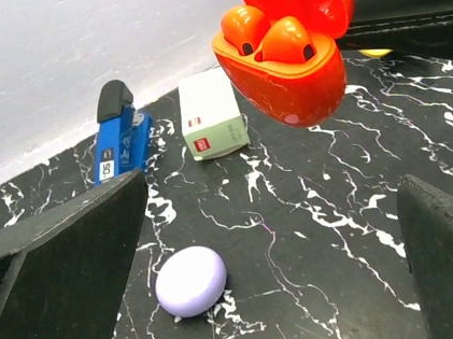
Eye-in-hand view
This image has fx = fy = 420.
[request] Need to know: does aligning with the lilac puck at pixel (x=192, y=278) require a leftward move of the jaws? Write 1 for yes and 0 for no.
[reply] 1
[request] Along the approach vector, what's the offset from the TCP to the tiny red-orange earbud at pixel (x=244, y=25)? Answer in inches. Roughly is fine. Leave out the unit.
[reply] 1
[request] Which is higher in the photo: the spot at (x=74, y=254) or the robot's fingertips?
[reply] the robot's fingertips
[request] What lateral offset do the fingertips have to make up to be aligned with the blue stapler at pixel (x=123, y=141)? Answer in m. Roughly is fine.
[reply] left: 0.15
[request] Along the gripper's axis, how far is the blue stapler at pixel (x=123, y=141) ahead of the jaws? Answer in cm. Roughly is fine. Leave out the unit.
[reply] 17
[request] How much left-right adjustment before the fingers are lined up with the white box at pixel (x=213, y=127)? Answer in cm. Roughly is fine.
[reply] left: 5
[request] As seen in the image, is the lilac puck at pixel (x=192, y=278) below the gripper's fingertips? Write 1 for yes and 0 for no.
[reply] 1
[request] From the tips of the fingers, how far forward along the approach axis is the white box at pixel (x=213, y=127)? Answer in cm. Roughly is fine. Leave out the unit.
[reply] 17
